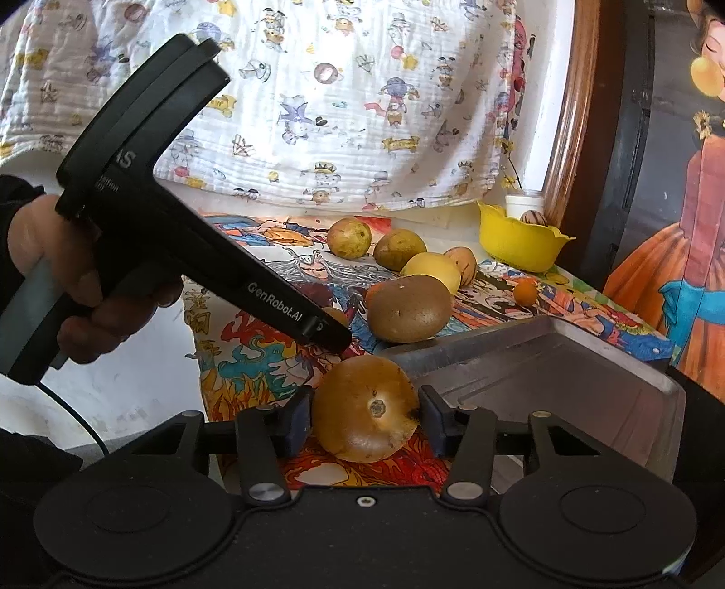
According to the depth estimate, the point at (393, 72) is forty-four centimetres from the camera.
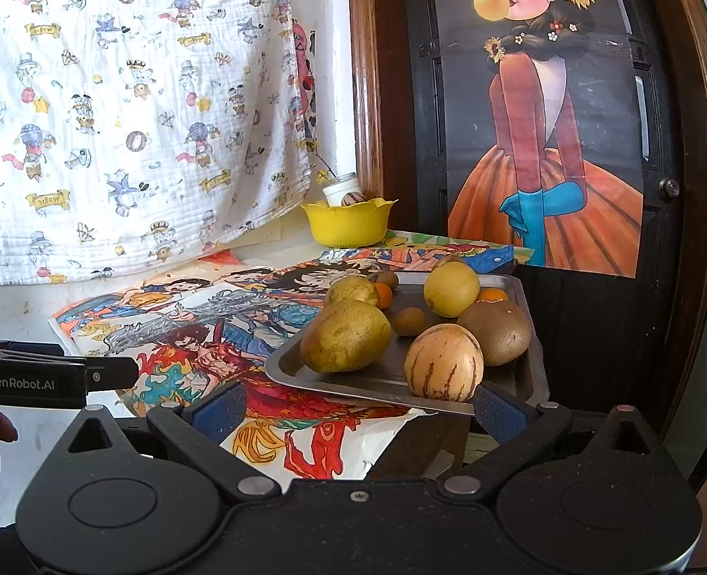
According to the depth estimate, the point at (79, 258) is forty centimetres from the camera.
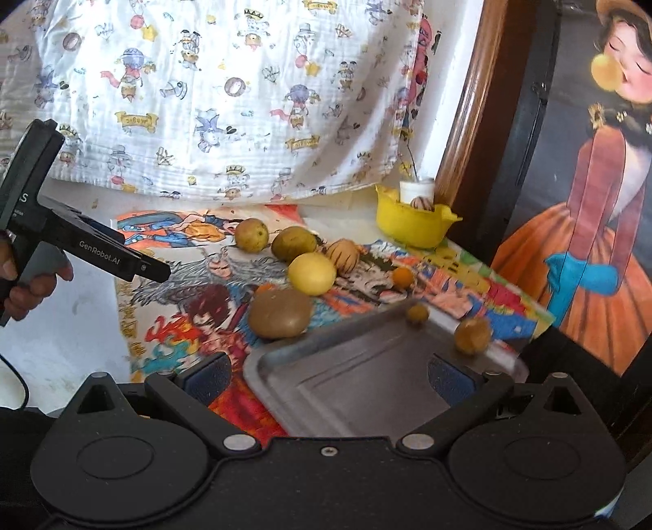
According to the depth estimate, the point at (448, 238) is eighty-four centimetres from the camera.
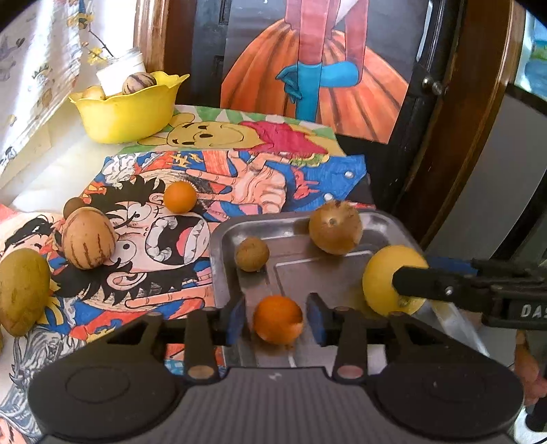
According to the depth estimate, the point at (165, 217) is twenty-four centimetres from the camera.
